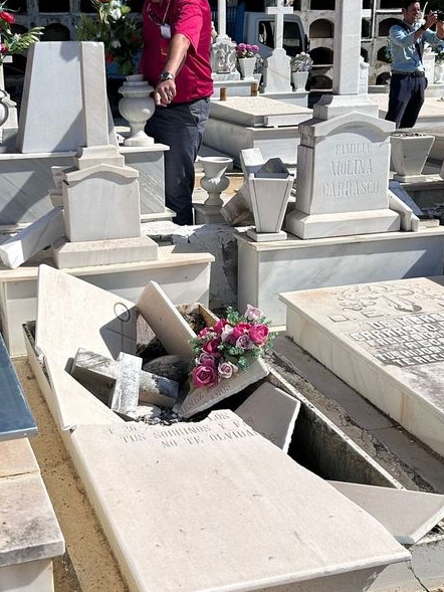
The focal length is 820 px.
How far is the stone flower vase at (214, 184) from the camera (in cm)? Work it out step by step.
Edge pixels: (214, 156), (214, 207)
Physical span ≈ 32.4 cm
Span in pixels = 207 - 156 = 51 px
Depth = focal length × physical span / span in pixels = 820 × 32.4 / 51 = 520.9 cm
